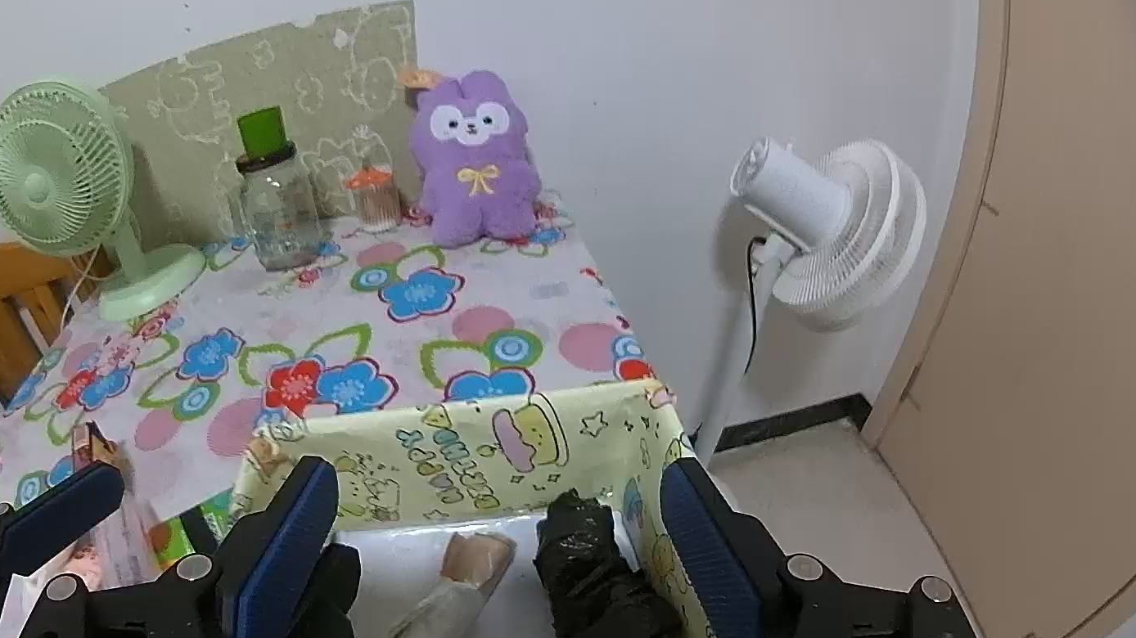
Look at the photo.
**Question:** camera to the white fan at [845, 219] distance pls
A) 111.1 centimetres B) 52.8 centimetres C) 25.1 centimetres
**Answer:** B

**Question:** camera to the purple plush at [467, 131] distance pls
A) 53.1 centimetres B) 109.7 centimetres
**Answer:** A

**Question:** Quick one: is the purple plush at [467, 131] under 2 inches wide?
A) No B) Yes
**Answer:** A

